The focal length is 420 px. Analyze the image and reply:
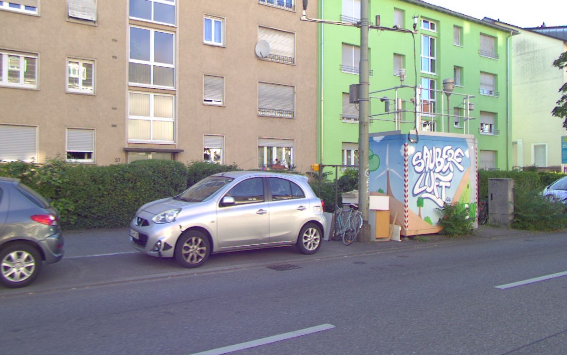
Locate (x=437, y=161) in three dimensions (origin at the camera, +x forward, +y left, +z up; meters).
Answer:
(10.96, -3.78, 0.38)

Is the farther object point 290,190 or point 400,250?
point 290,190

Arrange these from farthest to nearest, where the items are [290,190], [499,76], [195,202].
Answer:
[499,76], [290,190], [195,202]

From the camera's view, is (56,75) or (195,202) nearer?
(195,202)

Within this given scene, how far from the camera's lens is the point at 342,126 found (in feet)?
80.3

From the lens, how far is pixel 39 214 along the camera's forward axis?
5496mm

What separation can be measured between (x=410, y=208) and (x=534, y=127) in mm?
37141

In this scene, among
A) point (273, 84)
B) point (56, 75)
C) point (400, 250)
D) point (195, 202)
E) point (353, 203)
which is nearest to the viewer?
point (195, 202)

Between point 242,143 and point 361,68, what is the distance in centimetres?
1179

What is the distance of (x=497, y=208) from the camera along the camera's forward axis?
1321 cm

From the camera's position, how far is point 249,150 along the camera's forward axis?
21.1m

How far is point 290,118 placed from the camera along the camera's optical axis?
2259 cm

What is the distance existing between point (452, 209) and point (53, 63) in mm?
14875

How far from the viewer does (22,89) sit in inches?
593

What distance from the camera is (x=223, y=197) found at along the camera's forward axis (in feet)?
23.4

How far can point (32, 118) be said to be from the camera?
15.3 m

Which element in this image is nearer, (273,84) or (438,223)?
(438,223)

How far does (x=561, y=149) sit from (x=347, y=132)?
19.9 metres

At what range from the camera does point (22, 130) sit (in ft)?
49.9

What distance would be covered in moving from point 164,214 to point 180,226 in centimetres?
39

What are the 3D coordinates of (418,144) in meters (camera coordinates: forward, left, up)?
(10.54, -3.22, 0.77)

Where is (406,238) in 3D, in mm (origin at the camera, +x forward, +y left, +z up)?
(9968, -2758, -1306)

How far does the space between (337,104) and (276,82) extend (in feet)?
13.5
